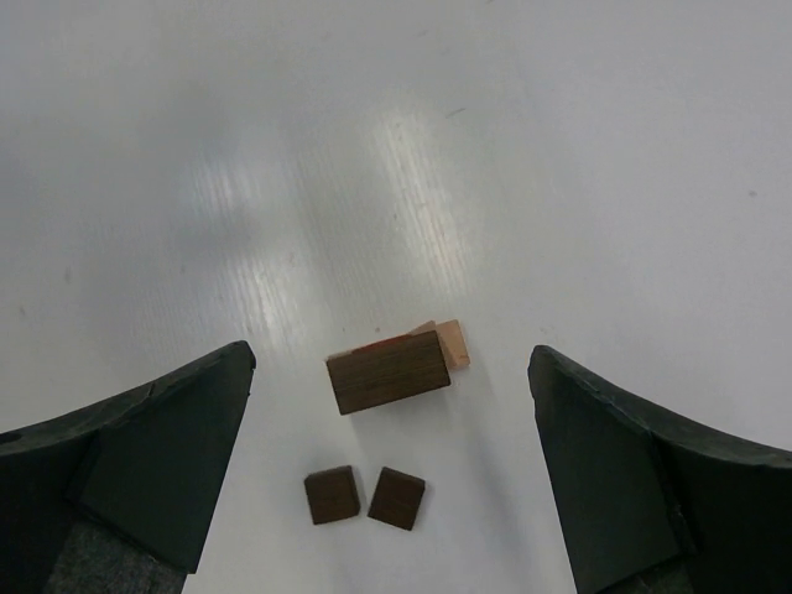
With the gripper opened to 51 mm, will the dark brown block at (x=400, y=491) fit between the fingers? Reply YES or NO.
YES
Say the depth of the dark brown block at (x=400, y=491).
304 mm from the camera.
